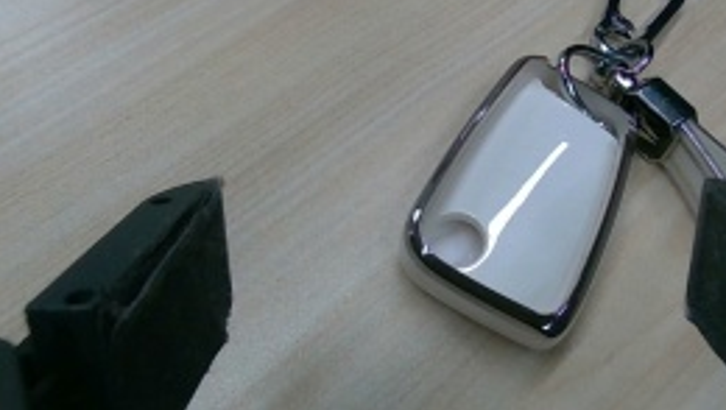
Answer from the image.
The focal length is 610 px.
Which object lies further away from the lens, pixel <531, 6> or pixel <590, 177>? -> Pixel <531, 6>
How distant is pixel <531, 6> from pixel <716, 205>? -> 10.9 centimetres
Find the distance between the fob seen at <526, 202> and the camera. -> 13.4 centimetres
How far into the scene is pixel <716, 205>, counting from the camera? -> 8.3 centimetres
